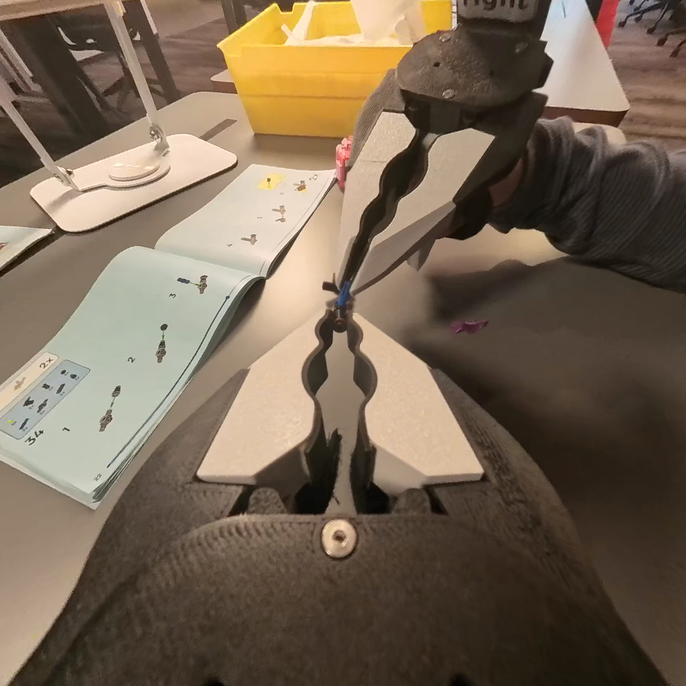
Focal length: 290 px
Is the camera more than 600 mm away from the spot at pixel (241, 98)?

No

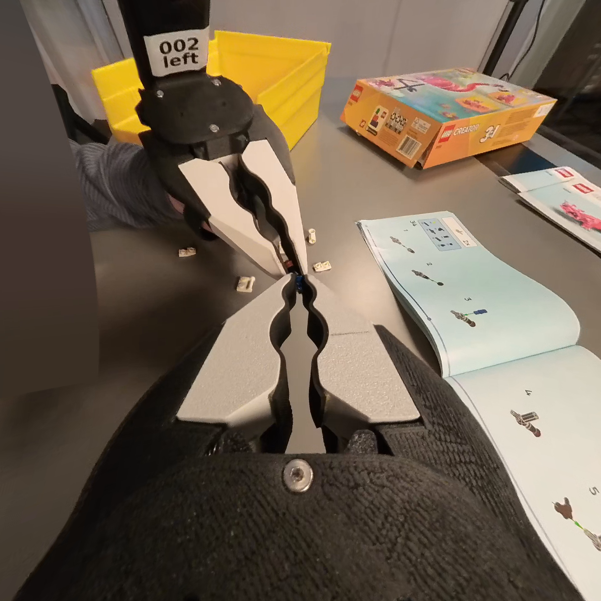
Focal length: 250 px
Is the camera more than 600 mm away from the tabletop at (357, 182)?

No

